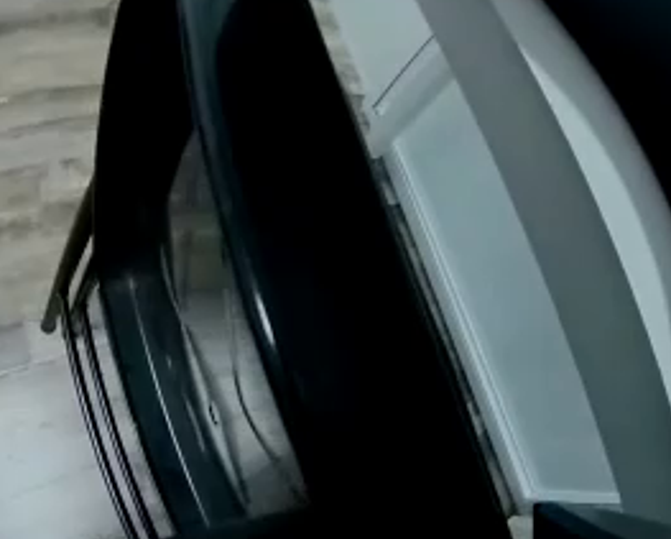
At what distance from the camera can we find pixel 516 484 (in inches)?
34.33

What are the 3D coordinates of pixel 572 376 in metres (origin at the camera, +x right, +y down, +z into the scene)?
(0.524, 0.235, 0.724)

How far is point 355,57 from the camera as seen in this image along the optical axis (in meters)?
1.223

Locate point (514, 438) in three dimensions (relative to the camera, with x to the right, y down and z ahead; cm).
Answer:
(46.7, 45.3, 88.7)

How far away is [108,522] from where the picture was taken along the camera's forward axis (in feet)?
1.827

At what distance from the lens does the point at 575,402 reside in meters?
0.723

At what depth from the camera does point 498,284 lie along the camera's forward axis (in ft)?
2.879

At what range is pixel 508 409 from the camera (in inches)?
35.13

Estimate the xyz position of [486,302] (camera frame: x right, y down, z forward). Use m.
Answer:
(0.378, 0.080, 0.919)

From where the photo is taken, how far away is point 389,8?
1.055m

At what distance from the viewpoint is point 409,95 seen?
95.3 cm

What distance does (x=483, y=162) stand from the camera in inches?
34.10
